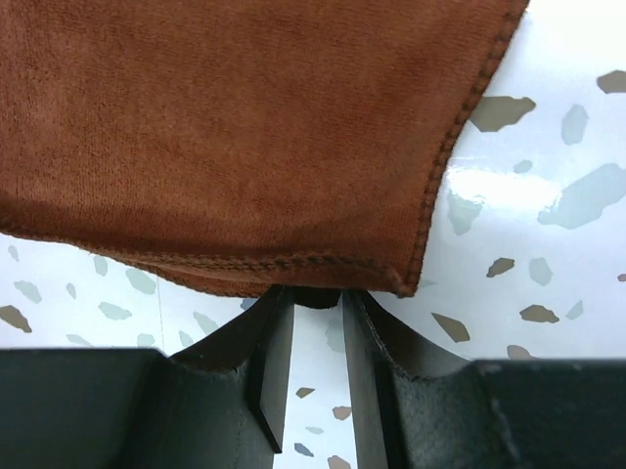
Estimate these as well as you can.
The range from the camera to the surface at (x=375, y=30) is 10.9 cm.
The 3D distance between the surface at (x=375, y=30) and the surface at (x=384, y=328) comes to 8.3 cm.
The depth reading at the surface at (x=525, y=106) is 11.3 cm.
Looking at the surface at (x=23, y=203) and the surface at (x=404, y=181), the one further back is the surface at (x=23, y=203).
